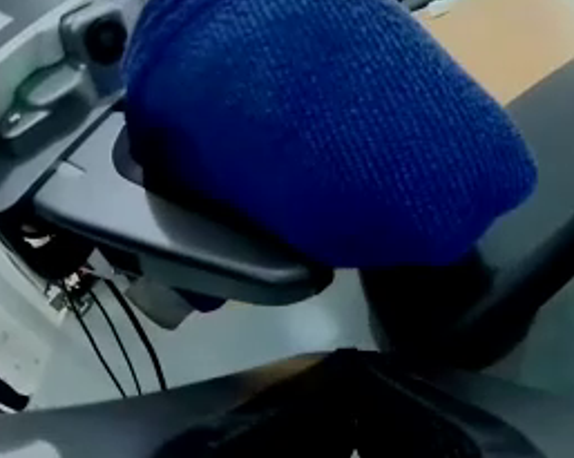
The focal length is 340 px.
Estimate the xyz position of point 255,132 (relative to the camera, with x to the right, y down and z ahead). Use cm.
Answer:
(-1.0, -2.8, 9.6)

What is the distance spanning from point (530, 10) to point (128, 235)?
620mm

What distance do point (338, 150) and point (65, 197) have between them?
108 mm

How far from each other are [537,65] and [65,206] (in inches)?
16.27

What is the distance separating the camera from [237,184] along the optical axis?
0.356 feet

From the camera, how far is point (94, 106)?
0.14 metres

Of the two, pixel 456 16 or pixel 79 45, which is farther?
pixel 456 16

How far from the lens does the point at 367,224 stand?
9.9 centimetres

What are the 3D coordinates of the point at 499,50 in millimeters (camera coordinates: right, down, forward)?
(274, -235, 347)

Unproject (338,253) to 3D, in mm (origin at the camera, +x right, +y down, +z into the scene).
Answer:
(16, 8, 109)

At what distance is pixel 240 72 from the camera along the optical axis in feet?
0.29

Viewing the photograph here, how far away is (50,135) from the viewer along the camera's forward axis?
5.14 inches

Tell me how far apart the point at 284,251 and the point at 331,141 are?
43 millimetres

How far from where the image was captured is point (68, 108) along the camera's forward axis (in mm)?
133

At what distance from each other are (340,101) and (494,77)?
0.34 m

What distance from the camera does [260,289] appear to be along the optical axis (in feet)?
0.39

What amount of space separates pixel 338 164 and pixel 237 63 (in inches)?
1.58

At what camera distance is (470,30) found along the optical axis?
1.516 ft

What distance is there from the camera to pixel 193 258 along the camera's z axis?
4.67 inches
